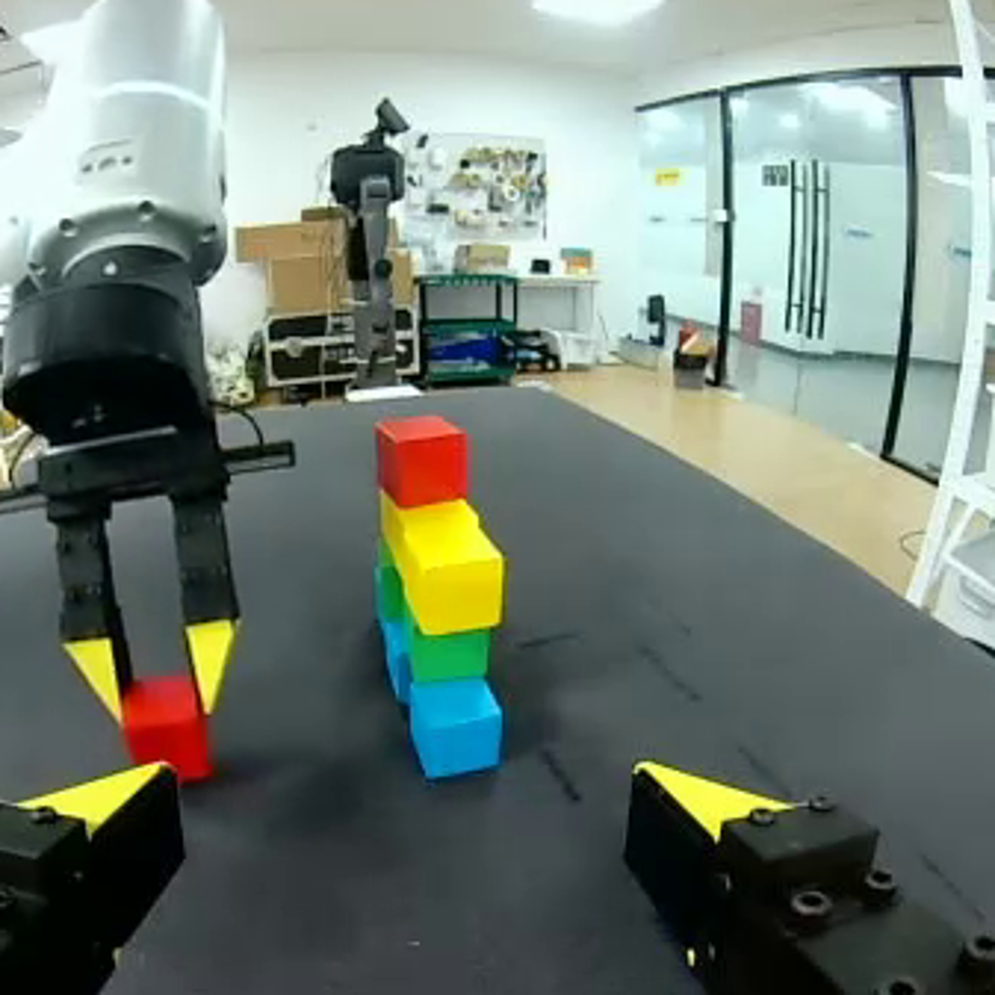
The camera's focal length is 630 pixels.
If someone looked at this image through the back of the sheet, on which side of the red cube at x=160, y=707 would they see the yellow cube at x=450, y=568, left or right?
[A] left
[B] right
A
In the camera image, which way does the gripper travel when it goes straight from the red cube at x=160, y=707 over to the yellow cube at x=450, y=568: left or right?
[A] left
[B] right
B
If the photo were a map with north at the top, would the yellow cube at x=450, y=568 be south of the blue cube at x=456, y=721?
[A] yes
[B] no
B
